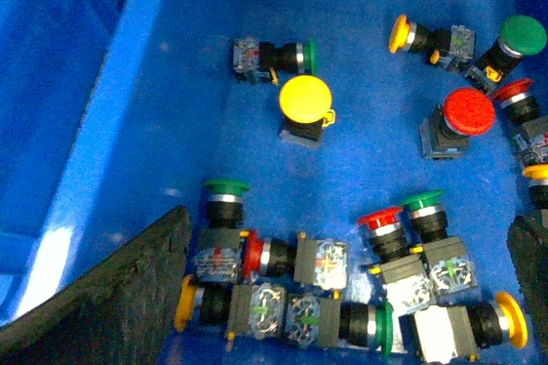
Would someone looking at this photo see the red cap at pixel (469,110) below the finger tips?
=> no
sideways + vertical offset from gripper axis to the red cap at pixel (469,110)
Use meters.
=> 0.102 meters to the right, then 0.053 meters down
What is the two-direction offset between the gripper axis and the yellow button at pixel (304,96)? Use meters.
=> 0.014 meters to the left, then 0.050 meters down
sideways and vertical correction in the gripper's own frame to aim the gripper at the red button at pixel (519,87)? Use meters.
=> 0.163 meters to the right, then 0.058 meters down
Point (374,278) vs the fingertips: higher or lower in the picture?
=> lower
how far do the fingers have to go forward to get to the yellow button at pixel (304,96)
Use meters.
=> 0.187 meters
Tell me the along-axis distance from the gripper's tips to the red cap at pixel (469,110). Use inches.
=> 6.6 inches
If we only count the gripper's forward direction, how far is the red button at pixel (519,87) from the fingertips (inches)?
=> 8.7 inches
